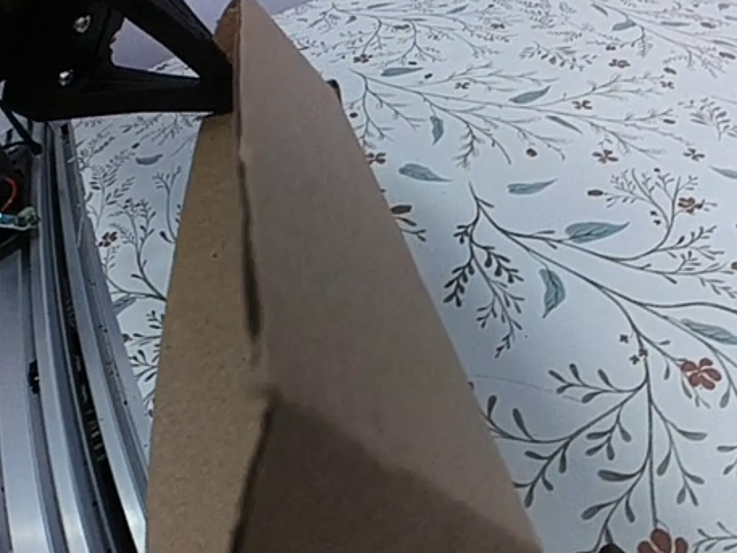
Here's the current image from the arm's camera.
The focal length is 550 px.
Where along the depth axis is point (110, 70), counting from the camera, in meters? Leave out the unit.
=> 0.187
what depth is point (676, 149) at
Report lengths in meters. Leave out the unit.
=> 0.277
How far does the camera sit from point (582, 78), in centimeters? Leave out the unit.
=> 35.3
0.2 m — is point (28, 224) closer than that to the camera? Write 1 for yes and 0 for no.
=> 0
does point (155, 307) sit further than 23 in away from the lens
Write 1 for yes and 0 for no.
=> 0
